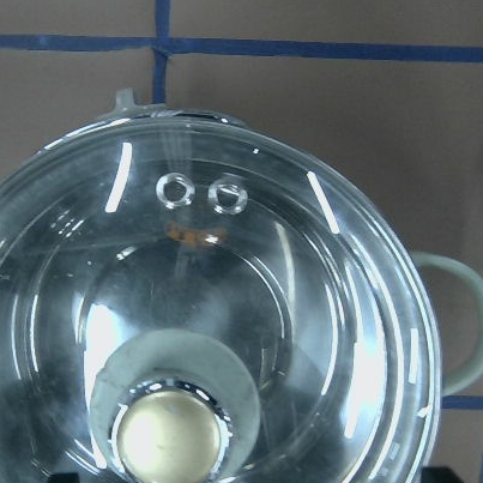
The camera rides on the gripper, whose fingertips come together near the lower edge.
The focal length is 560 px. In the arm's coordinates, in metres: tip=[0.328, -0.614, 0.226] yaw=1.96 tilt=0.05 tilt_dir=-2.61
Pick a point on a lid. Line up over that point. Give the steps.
Lid: pixel (174, 315)
Going straight down, the gripper lands at: (238, 429)
Gap right in the picture ≈ -0.032 m
Gap up in the picture ≈ 0.025 m
Picture right, in the arm's axes = (cos(yaw), sin(yaw)) = (cos(1.96), sin(1.96)) = (-0.379, 0.925)
Picture up, in the arm's axes = (-sin(yaw), cos(yaw)) = (-0.925, -0.379)
Move = gap right × picture right + gap up × picture up = -0.032 × (-0.379, 0.925) + 0.025 × (-0.925, -0.379) = (-0.011, -0.039) m
Target = tip + move = (0.328, -0.614) + (-0.011, -0.039) = (0.317, -0.653) m
Distance to move = √((-0.011)² + (-0.039)²) = 0.041 m
Lined up before moving (within 0.02 m)? 0.041 ≥ 0.02, so no
